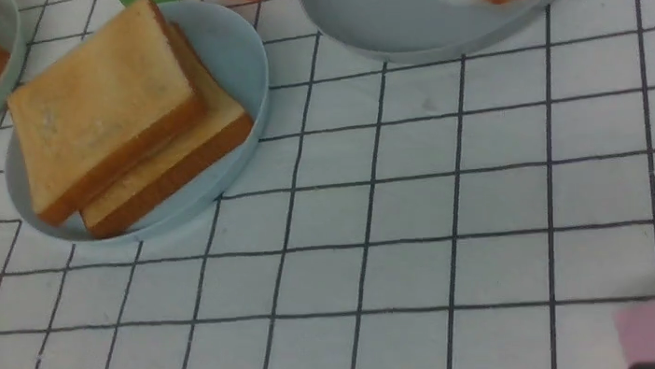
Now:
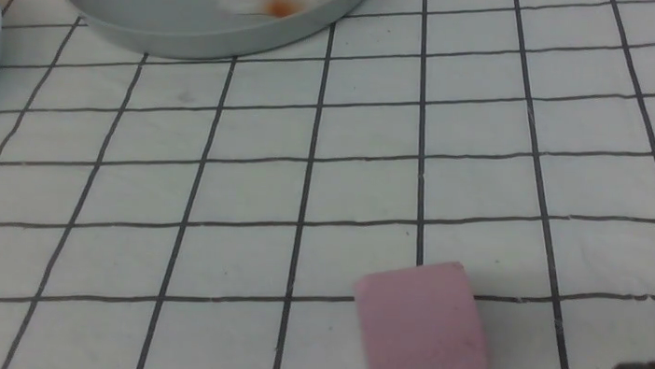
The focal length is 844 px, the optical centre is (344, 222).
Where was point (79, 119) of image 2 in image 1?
[347, 137]
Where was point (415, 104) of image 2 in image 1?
[638, 90]
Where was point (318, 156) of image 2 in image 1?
[555, 158]
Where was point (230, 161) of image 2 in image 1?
[480, 170]
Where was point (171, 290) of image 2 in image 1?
[458, 300]
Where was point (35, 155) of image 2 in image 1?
[323, 179]
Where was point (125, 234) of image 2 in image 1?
[411, 249]
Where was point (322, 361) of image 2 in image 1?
[589, 359]
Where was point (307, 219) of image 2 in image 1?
[556, 225]
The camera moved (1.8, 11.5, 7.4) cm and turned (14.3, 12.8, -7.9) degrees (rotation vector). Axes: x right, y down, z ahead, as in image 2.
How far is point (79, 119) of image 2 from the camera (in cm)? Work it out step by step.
In image 1: (347, 137)
Lens distortion: small
Without the rotation = (347, 137) rotated by (-14.3, -12.8, 7.9) degrees = (152, 337)
Shift in y = 337 - 119 = 218 px
Pixels from centre = 337 - 222 = 115 px
Depth = (focal length × move down - pixels from centre × move ahead) / shift = (844 × 11.5 - 115 × 7.4) / 218 = (9706 - 851) / 218 = 8855 / 218 = 40.6 cm
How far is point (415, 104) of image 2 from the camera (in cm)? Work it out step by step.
In image 1: (638, 90)
Lens distortion: small
Without the rotation = (638, 90) rotated by (-14.3, -12.8, 7.9) degrees = (438, 330)
Shift in y = 330 - 104 = 226 px
Pixels from centre = 330 - 222 = 108 px
Depth = (focal length × move down - pixels from centre × move ahead) / shift = (844 × 11.5 - 108 × 7.4) / 226 = (9706 - 799.2) / 226 = 8906.8 / 226 = 39.4 cm
